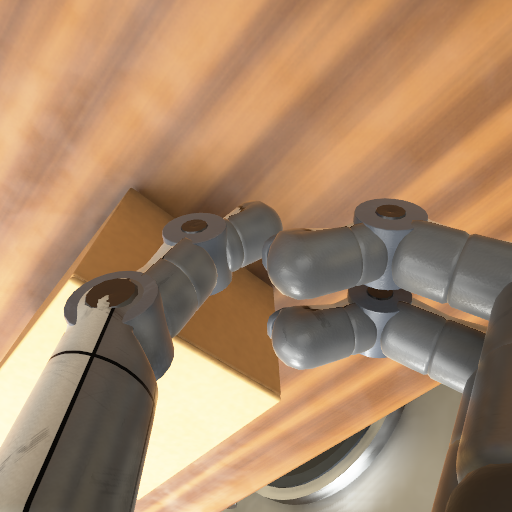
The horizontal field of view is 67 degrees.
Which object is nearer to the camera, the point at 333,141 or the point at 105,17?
the point at 105,17

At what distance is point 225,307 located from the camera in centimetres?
24.1

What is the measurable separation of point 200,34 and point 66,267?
0.626ft

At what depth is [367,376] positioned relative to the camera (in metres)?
0.363

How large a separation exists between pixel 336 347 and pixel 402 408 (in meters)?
0.599

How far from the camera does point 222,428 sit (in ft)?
0.761

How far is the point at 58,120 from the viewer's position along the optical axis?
0.771ft

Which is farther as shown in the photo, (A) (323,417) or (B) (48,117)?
(A) (323,417)

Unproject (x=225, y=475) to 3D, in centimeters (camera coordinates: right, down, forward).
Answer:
(-3.6, 25.9, 45.7)

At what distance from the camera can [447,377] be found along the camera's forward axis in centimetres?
8.8

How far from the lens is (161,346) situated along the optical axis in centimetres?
8.7

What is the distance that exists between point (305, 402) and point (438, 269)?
338mm

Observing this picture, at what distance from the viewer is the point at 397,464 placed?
568 mm

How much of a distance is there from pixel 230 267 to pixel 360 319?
0.132ft

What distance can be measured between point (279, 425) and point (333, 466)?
282mm

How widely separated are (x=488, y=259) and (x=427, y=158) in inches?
7.82

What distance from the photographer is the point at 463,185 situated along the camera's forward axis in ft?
0.852

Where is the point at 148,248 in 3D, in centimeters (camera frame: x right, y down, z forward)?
(-6.3, -0.4, 22.6)

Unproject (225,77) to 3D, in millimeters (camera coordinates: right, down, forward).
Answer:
(-18, -102, 222)

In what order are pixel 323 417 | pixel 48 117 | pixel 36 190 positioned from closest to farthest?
pixel 48 117 < pixel 36 190 < pixel 323 417

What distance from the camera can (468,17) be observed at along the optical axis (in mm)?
207

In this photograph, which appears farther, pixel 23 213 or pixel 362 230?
pixel 23 213

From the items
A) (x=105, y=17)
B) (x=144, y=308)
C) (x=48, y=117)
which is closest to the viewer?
(x=144, y=308)
